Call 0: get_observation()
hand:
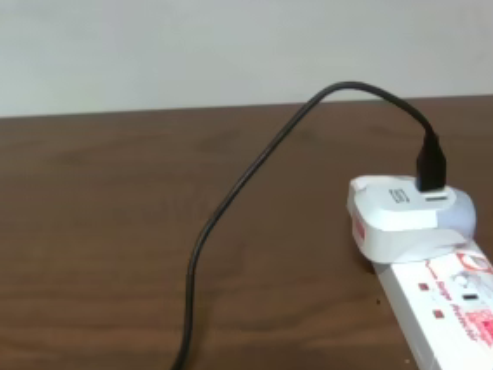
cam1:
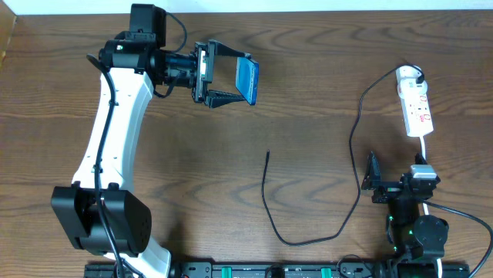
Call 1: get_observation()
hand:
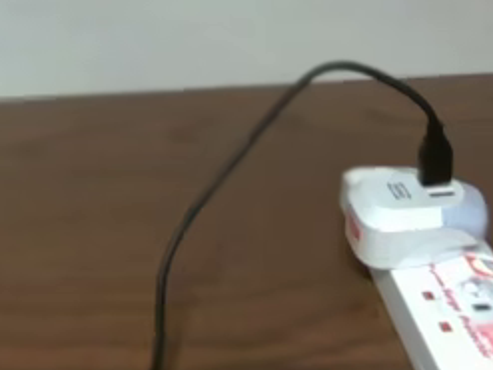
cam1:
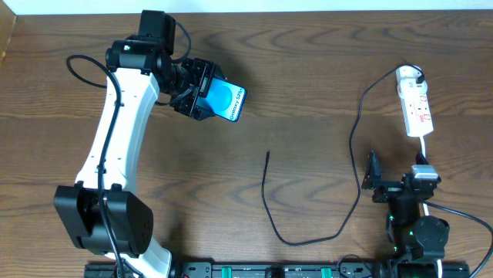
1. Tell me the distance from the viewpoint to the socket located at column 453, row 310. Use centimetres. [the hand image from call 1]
~32.0 cm.
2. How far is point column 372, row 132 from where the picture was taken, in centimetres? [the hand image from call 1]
~53.4 cm.
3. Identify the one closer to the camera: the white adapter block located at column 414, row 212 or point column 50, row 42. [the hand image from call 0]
The white adapter block located at column 414, row 212.
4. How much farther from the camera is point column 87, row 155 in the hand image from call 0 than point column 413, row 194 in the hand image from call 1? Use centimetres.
17.6 cm.
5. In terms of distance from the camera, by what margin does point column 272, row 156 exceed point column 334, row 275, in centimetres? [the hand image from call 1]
~12.1 cm.
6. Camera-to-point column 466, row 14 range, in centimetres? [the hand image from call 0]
~58.9 cm.
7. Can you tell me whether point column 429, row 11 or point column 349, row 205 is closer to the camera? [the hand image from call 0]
Point column 349, row 205.
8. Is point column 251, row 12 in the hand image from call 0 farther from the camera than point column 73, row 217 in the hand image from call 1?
Yes.
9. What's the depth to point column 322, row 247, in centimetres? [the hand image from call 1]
~40.4 cm.
